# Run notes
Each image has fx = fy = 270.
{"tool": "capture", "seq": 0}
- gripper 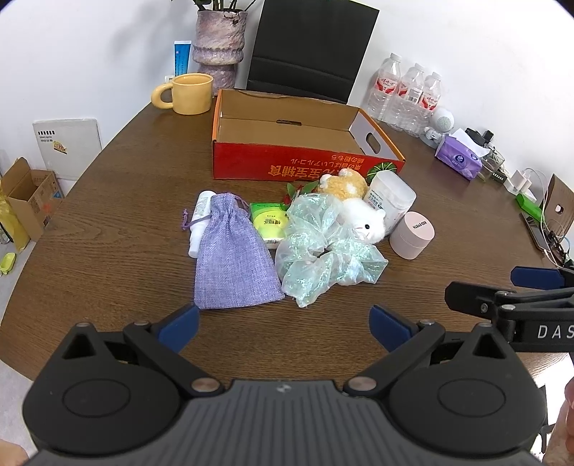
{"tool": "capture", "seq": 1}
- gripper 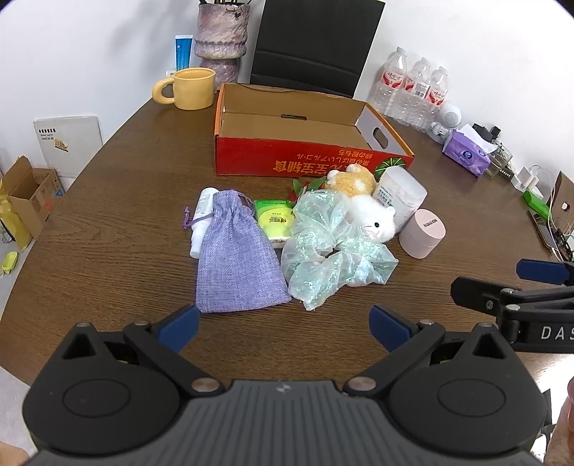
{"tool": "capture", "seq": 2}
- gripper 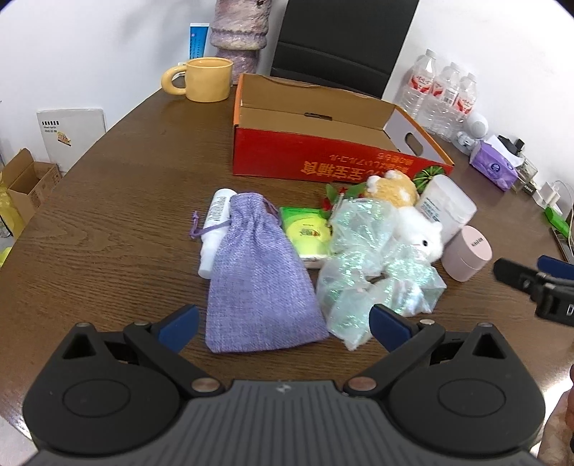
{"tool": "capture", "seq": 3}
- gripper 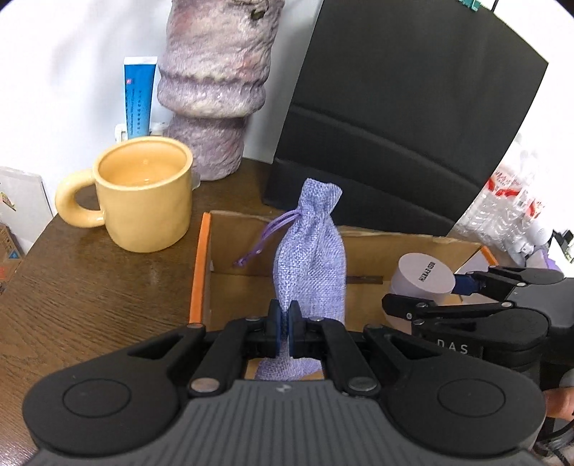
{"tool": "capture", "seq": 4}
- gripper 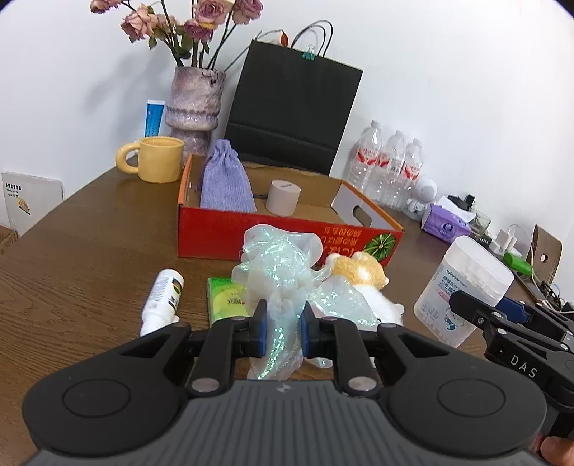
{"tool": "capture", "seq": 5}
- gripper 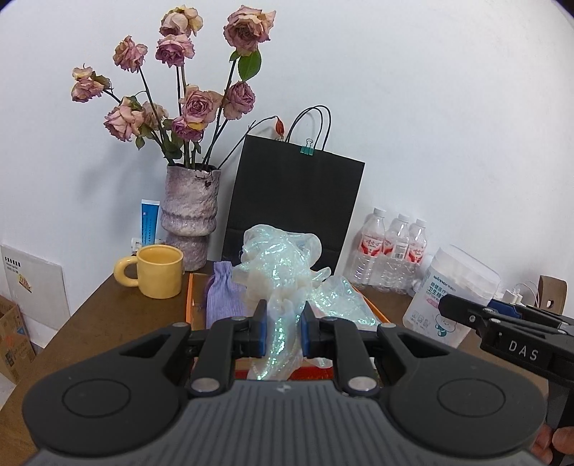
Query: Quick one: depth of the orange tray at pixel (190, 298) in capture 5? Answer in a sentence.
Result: The camera is 0.383 m from the orange tray at pixel (190, 298) in capture 5.
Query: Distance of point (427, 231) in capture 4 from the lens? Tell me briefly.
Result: About 0.663 m.
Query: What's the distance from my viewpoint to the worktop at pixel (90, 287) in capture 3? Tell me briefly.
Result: Around 0.190 m.
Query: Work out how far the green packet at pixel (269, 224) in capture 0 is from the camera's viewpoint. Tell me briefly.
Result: That's 0.340 m.
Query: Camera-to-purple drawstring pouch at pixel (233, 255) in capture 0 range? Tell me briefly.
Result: 0.303 m.
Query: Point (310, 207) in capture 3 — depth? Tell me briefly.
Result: About 0.178 m from the camera.
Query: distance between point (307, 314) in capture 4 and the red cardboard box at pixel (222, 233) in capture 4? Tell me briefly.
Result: Just about 0.212 m.
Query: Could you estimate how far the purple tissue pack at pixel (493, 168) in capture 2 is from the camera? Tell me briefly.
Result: I'd say 0.527 m.
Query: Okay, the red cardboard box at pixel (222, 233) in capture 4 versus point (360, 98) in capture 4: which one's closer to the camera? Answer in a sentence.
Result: The nearer one is the red cardboard box at pixel (222, 233) in capture 4.
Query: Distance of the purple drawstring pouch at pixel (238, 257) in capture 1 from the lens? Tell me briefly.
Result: It's roughly 0.287 m from the lens.
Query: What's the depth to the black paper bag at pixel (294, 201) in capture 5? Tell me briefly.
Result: Depth: 0.547 m.
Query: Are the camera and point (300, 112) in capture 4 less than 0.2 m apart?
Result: no
